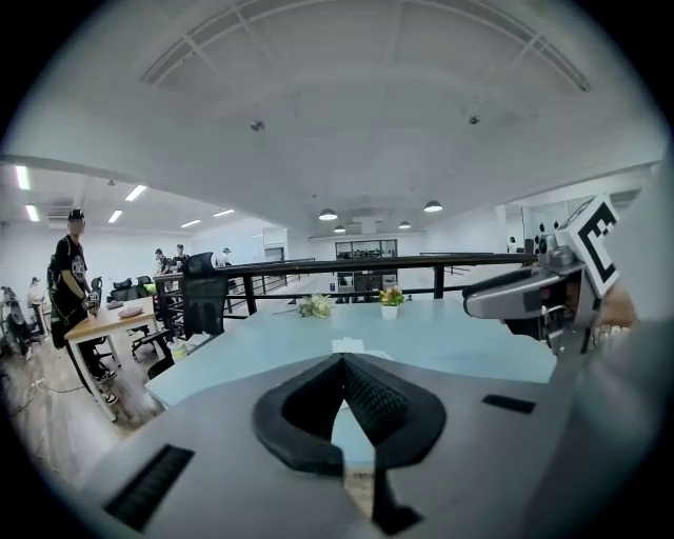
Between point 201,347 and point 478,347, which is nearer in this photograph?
point 478,347

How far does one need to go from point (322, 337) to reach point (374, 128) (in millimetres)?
3616

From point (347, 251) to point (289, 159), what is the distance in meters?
4.462

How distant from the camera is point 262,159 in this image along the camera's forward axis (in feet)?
9.369

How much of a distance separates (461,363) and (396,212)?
22.014 ft

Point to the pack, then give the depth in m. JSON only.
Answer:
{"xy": [347, 344], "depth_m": 0.378}

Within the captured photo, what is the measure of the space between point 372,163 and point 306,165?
1630mm

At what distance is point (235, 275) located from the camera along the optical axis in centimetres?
108.9

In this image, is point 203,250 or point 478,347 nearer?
point 478,347

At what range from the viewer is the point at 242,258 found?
4.939 meters

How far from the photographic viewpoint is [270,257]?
17.843 ft

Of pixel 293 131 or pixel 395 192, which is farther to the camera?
pixel 395 192

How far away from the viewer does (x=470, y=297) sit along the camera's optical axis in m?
0.140

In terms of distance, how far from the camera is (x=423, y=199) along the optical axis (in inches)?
207.37

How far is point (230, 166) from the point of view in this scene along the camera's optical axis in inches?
85.87

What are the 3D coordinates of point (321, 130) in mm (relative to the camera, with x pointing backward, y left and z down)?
(-2400, 339, -2703)

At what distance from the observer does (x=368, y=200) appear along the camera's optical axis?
18.077ft

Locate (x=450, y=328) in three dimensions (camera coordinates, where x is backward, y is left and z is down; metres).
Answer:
(-0.510, -0.416, 0.213)
